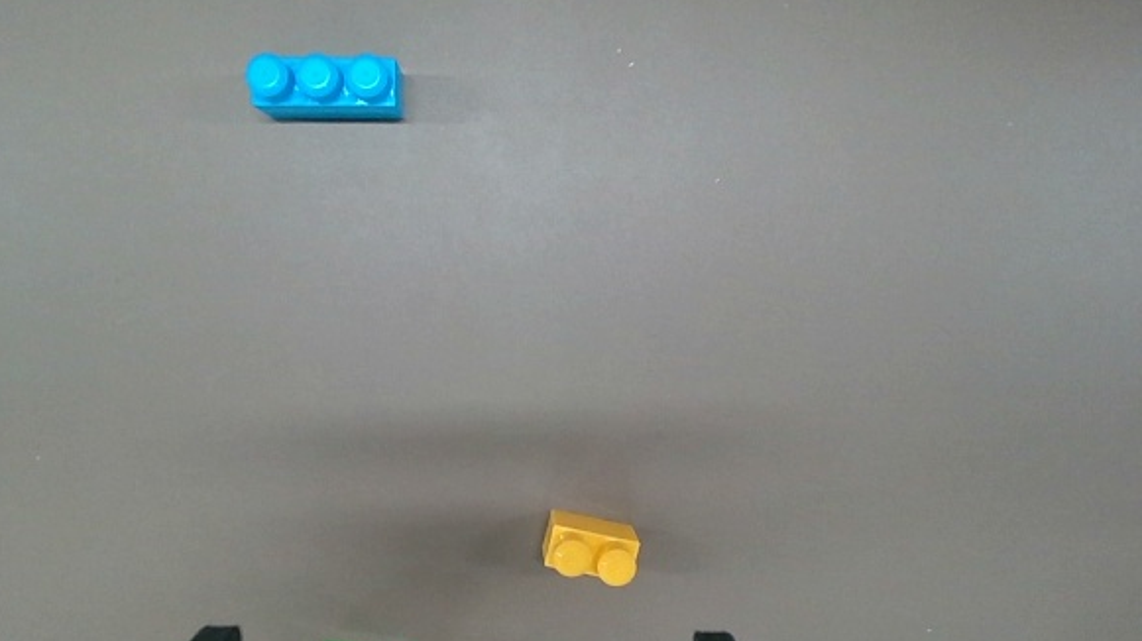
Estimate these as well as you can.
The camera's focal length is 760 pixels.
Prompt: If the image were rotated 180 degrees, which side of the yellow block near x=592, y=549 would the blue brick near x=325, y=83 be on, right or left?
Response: Right.

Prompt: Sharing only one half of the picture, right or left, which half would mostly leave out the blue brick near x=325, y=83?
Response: Right.

